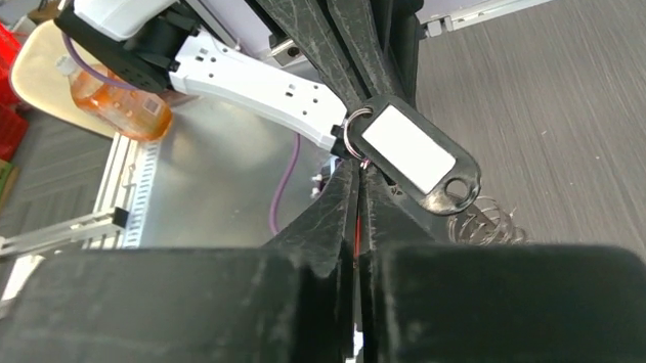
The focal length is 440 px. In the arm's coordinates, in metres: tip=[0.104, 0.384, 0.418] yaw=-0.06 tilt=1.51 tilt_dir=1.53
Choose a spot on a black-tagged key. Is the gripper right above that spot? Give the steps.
Black-tagged key: at (404, 145)
Where the gripper would land: (490, 354)
Gap right in the image ≈ 0.019 m (measured in the arm's xy plane; from this camera angle, the point appears left of the landing spot)
Gap up in the image ≈ 0.004 m
Image right, in the arm's axes = (cos(yaw), sin(yaw)) = (cos(-0.06), sin(-0.06)) = (0.998, -0.060)
Image up, in the arm's axes = (-sin(yaw), cos(yaw)) = (0.060, 0.998)
Move = gap right * image right + gap up * image up = 0.019 * (0.998, -0.060) + 0.004 * (0.060, 0.998) = (0.019, 0.003) m
Target = tip + move = (0.104, 0.384) + (0.019, 0.003) = (0.123, 0.387) m
Length of the move = sqrt(0.019^2 + 0.003^2) = 0.019 m
Lined up (within 0.02 m)? 0.019 < 0.02, so yes
